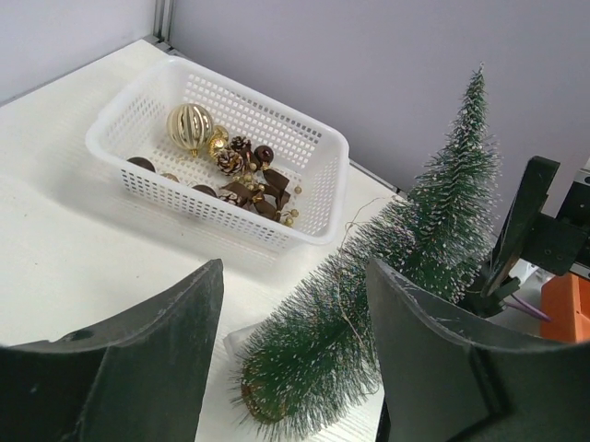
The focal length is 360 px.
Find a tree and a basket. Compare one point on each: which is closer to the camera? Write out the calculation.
Tree: at (310, 366), depth ≈ 30.5 cm
Basket: at (127, 129), depth ≈ 52.1 cm
Compare the depths: 30.5 < 52.1
Closer: tree
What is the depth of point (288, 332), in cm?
30.3
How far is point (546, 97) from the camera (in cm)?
63.9
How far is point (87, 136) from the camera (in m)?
0.438
